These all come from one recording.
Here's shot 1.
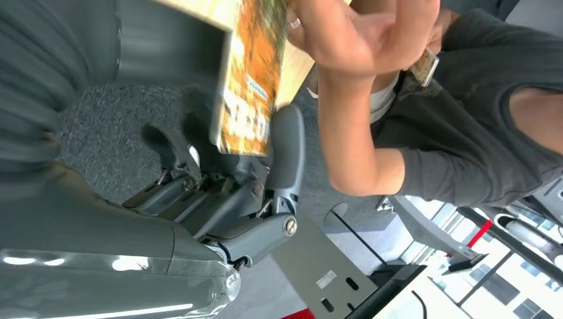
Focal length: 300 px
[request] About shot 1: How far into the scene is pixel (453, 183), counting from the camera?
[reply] 36.5 centimetres
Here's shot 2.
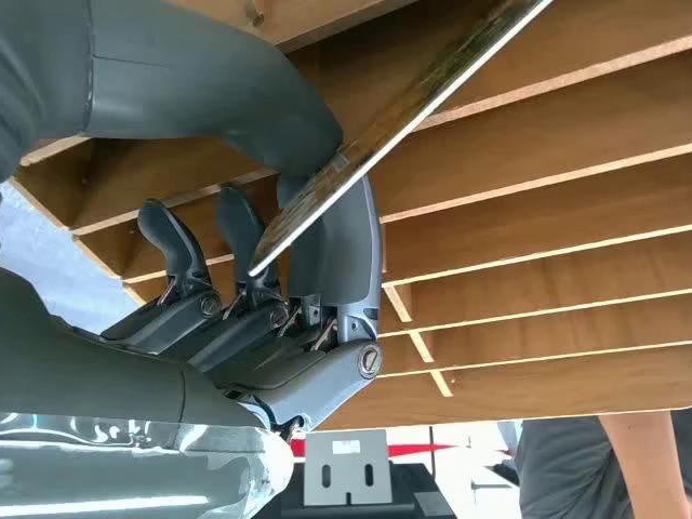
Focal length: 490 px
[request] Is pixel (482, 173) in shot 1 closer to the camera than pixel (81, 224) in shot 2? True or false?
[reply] false
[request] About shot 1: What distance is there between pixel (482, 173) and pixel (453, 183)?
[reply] 3.8 centimetres
